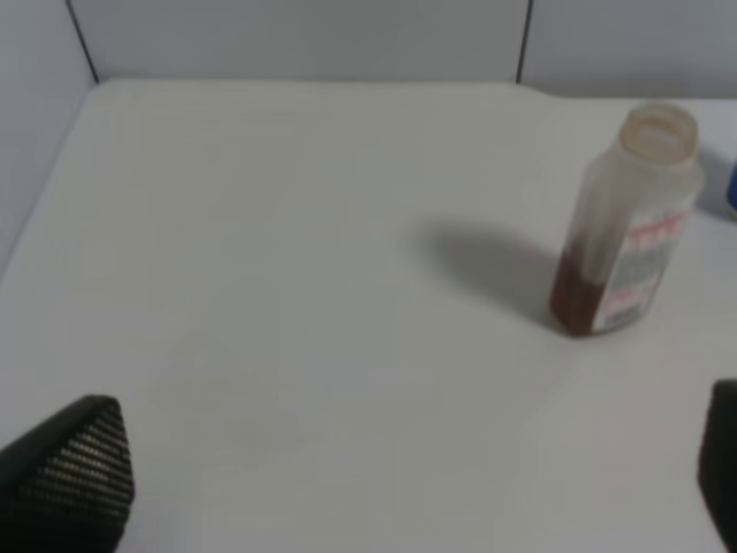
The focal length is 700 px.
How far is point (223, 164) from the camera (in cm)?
55.7
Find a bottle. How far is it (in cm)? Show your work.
Location: (628, 225)
Edge pixels: (577, 200), (675, 242)
Size in pixels = sqrt((675 - 577)^2 + (242 - 200)^2) = 107 px
Real size: about 5.7 cm
Depth = focal length * real size / size in pixels = 700 * 5.7 / 107 = 37.3 cm
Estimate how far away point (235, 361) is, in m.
0.433
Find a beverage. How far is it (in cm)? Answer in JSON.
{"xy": [576, 294], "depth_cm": 41.4}
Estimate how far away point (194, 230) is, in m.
0.508
